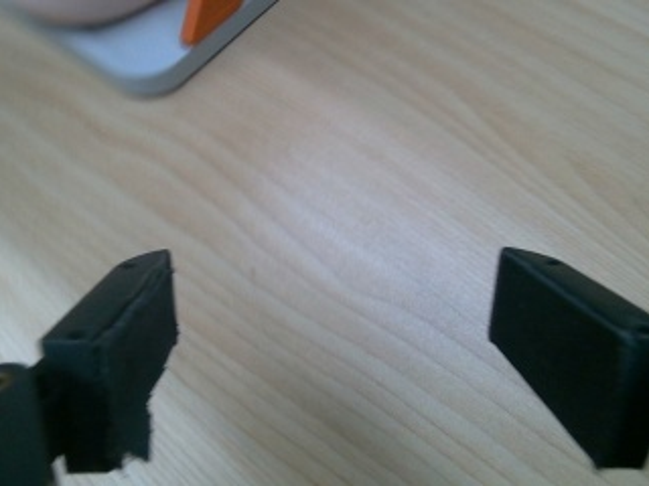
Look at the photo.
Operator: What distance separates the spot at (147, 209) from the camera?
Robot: 0.182 m
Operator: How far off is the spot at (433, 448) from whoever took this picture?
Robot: 0.156 m
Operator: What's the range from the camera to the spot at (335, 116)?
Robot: 0.209 m
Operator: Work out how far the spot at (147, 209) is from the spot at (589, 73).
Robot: 0.228 m
